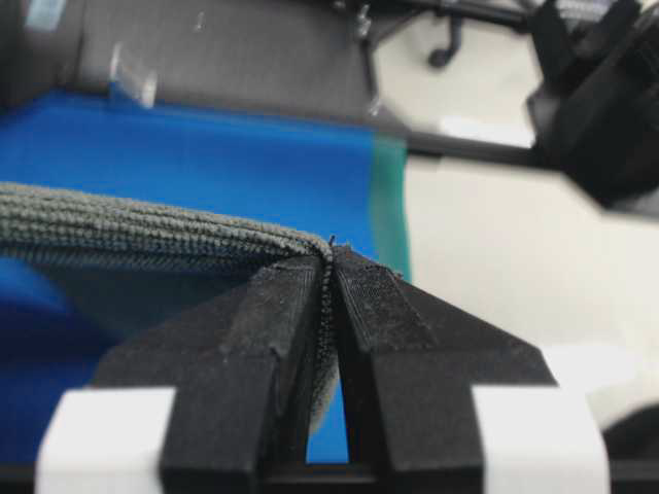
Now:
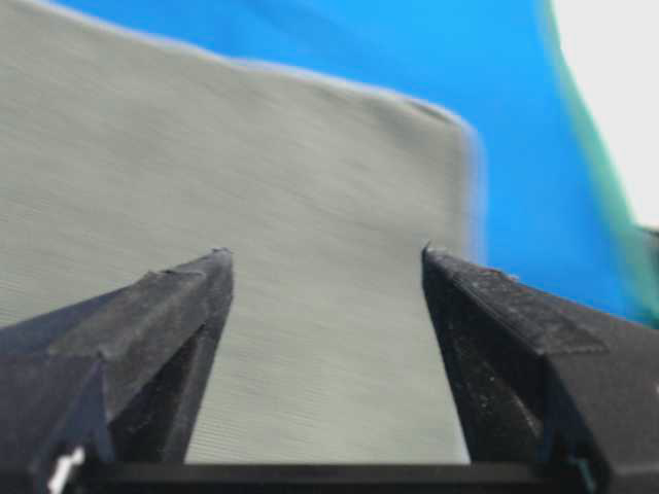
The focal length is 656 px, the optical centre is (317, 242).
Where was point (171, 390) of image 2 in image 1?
on the gripper
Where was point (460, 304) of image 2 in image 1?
on the gripper
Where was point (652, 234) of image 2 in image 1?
out of view
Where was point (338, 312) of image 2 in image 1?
out of view
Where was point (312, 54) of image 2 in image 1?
out of view
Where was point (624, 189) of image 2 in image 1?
out of view
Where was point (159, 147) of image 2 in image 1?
out of view
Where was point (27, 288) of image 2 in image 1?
out of view
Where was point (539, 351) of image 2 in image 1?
on the gripper
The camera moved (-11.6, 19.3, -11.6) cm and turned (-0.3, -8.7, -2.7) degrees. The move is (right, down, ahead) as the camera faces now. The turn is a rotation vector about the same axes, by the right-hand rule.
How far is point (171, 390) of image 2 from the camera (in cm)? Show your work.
Same point in image 1: it moves with the camera, so can't triangulate
Estimated depth: about 12.8 cm
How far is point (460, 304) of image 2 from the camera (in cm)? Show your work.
Same point in image 1: it moves with the camera, so can't triangulate
Estimated depth: about 12.6 cm
